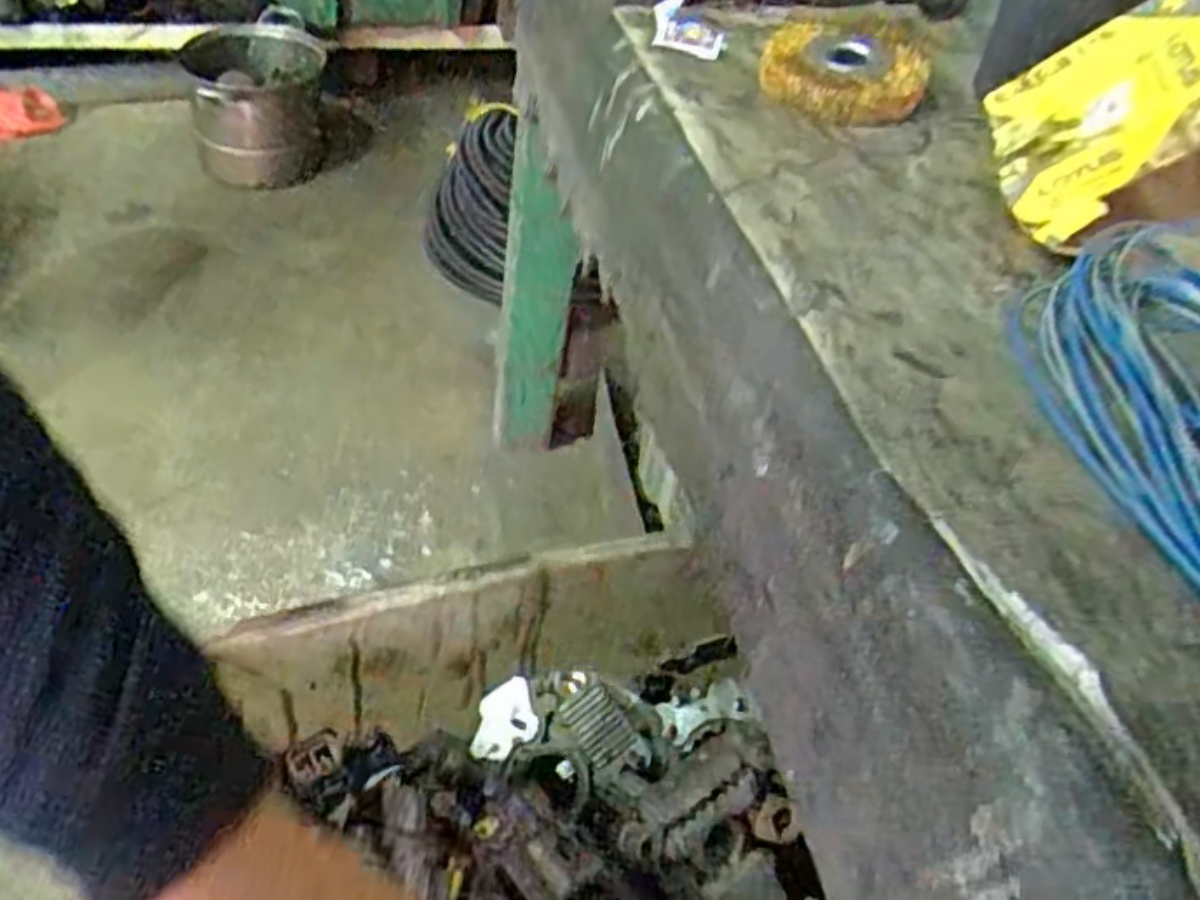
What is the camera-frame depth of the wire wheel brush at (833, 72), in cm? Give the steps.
Edges: (758, 67), (929, 80)
Physical span across the line of sight ≈ 10.7 cm
Span in the image = √((929 - 758)² + (80 - 67)²) = 171 px
Focal length ≈ 970 px
Depth = focal length × physical span / span in the image = 970 × 10.7 / 171 = 60.7 cm
